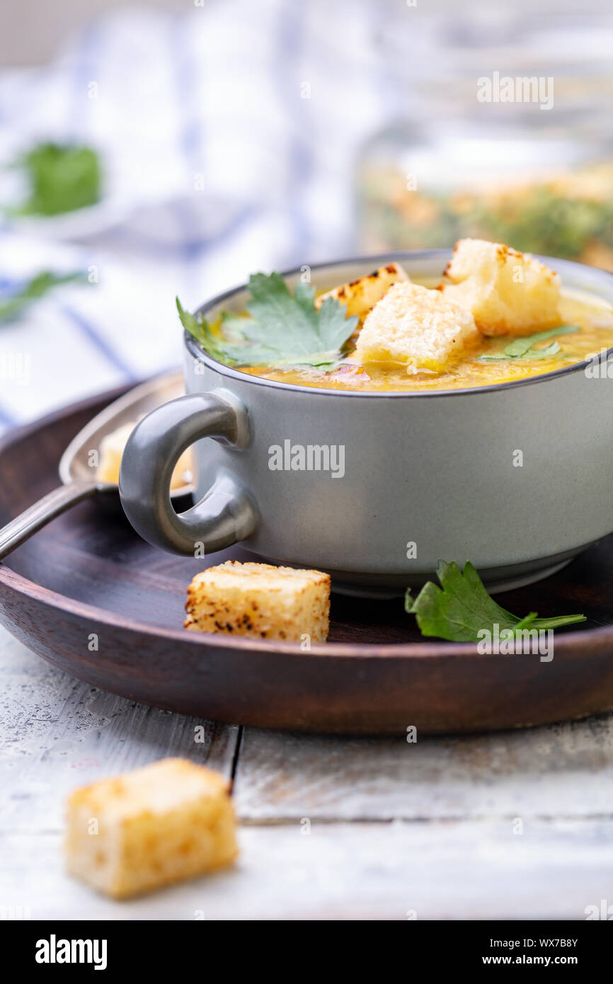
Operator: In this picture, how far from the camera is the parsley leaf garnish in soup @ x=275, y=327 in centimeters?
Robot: 44 cm.
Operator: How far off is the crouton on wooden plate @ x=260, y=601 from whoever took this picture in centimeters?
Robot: 39 cm.
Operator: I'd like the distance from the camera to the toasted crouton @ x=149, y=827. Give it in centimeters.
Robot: 34 cm.
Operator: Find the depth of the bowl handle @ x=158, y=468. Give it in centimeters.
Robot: 39 cm.
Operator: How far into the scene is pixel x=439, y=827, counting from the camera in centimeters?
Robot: 36 cm.
